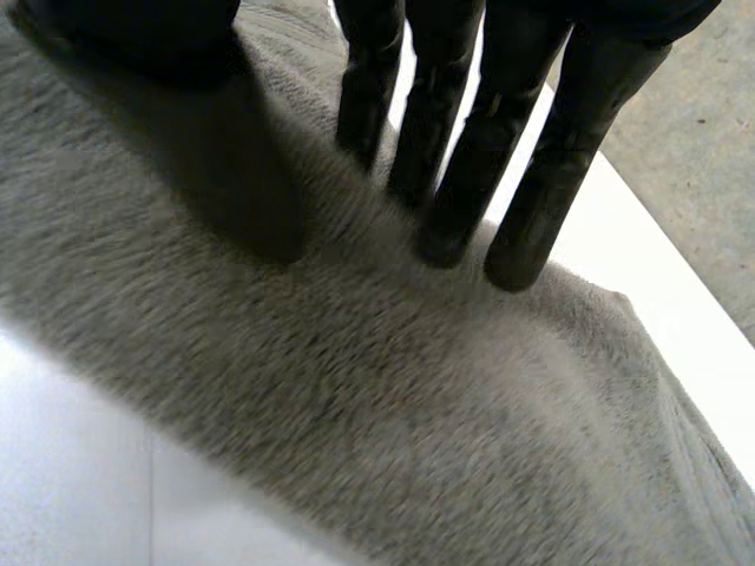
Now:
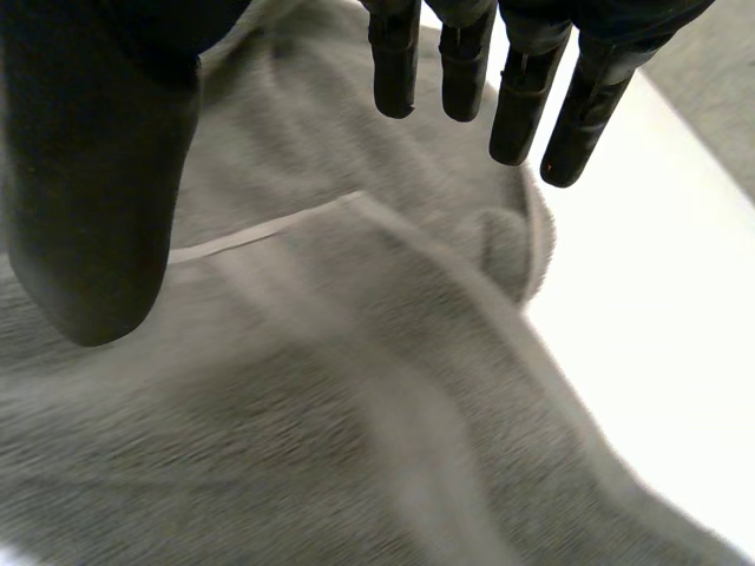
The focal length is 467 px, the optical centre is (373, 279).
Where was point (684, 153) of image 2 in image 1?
[626, 214]
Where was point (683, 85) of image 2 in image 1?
[623, 140]
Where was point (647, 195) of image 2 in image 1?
[585, 257]
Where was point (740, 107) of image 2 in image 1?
[685, 169]
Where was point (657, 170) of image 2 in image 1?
[597, 228]
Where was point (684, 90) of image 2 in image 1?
[624, 146]
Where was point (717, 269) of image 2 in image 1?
[676, 367]
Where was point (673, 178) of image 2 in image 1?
[615, 240]
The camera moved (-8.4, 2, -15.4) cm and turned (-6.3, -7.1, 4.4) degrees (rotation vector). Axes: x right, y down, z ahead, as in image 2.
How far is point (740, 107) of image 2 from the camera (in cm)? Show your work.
In image 1: (685, 169)
Lens distortion: small
With the camera's turn undone = (685, 169) rotated by (6.3, 7.1, -4.4) degrees = (778, 69)
Disparity in x = 778 − 740 = 38 px
Pixels from centre = 778 − 373 = 405 px
Depth = (focal length × move right − pixels from centre × move ahead) / disparity = (467 × (-8.4) − 405 × (-15.4)) / 38 = (-3922.8 − (-6237)) / 38 = 2314.2 / 38 = 60.9 cm
